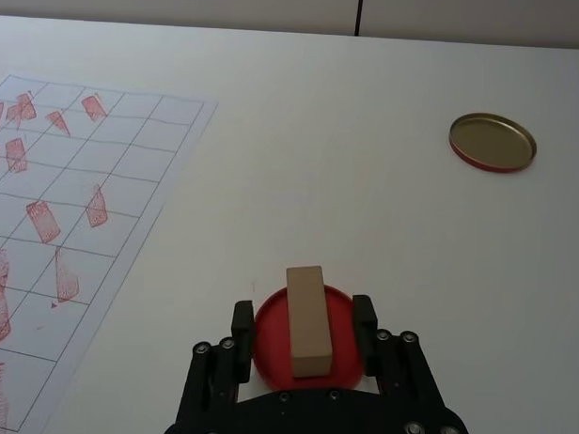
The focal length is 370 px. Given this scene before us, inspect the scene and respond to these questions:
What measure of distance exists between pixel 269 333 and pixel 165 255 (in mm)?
87

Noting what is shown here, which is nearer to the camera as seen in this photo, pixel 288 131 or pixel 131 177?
pixel 131 177

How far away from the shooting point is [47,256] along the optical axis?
237mm

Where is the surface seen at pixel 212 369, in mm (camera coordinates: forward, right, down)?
(144, -30, 60)

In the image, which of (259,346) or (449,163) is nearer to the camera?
(259,346)

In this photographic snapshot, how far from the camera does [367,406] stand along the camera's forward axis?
0.350 feet

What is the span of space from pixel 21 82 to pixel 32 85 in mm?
13

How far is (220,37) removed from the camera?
387 millimetres

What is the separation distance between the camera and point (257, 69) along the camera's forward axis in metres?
0.355

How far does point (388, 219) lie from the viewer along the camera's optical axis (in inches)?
10.11

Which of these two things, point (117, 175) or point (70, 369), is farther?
point (117, 175)

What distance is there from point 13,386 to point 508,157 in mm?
356

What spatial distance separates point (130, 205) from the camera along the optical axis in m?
0.262

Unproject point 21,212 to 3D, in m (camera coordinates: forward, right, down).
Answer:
(0.257, -0.187, -0.003)

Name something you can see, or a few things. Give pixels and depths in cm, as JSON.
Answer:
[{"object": "paper", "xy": [79, 227], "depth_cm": 25.0}, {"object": "stamp", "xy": [308, 322], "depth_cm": 17.3}]

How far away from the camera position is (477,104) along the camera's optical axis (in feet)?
1.075

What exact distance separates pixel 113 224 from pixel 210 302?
91 millimetres

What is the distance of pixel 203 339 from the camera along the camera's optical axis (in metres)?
0.207
